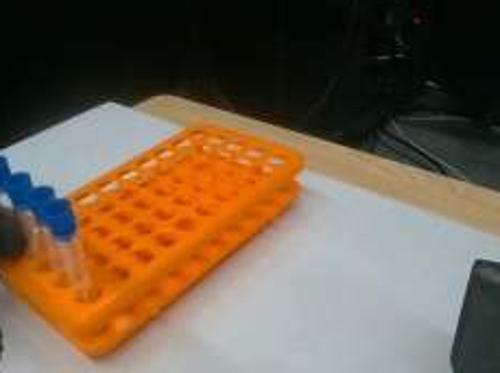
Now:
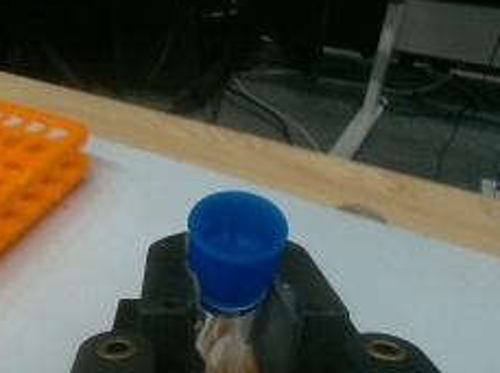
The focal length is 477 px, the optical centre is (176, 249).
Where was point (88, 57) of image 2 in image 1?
[249, 95]
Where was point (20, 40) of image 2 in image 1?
[188, 77]
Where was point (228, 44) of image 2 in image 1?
[390, 88]
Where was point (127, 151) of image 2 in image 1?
[330, 182]
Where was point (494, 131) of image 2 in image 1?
out of view
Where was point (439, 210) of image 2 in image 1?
out of view
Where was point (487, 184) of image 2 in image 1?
out of view
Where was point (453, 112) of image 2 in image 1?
out of view
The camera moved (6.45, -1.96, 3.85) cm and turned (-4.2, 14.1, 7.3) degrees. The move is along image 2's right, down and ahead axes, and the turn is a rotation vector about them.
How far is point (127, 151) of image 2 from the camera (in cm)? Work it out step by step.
Same point in image 1: (330, 182)
Lens distortion: small
With the camera's turn undone = (330, 182) rotated by (4.2, -14.1, -7.3) degrees = (198, 138)
Disparity in x = 198 - 127 = 71 px
Pixels from centre = 198 - 176 = 22 px
Depth = (focal length × move right - pixels from centre × move ahead) / disparity = (477 × 6.45 - 22 × 3.85) / 71 = (3076.65 - 84.7) / 71 = 2991.95 / 71 = 42.1 cm
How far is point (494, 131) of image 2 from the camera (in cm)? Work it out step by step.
Same point in image 1: out of view, so can't triangulate
Depth by eye ≈ 154.1 cm
